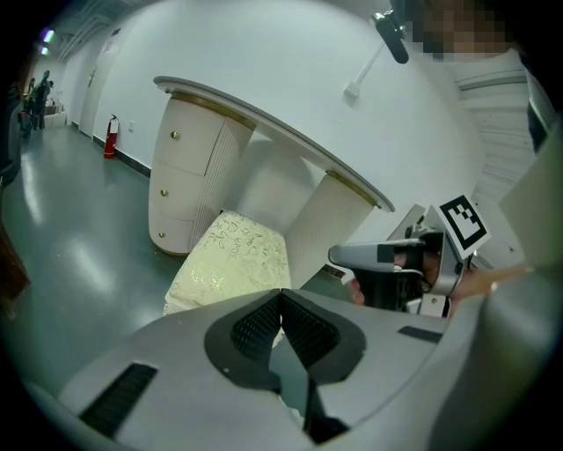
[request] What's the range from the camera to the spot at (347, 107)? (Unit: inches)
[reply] 25.9 in.
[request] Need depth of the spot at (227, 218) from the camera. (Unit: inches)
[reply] 15.8 in.
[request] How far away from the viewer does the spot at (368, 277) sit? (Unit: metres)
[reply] 0.147 m.
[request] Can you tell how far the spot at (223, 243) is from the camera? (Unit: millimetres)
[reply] 310 mm.
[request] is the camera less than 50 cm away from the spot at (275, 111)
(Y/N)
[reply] N.
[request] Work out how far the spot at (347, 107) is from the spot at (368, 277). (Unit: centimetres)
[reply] 103.3 cm.
